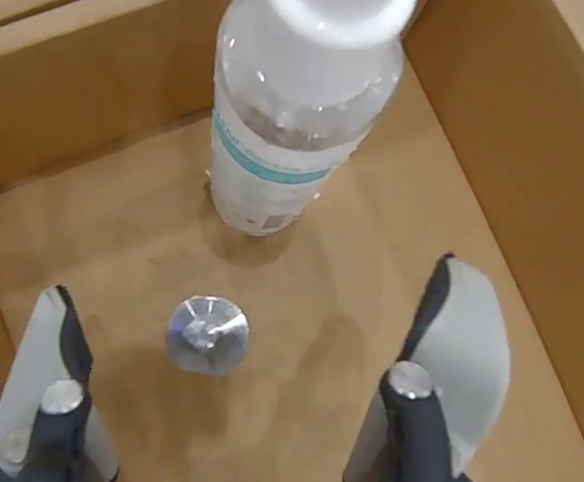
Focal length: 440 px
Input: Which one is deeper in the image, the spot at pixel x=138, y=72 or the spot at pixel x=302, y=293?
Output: the spot at pixel x=302, y=293
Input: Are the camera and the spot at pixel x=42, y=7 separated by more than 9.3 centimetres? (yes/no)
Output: yes
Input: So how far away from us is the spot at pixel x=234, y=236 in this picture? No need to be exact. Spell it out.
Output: eighteen centimetres
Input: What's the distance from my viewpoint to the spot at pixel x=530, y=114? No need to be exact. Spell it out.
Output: seventeen centimetres
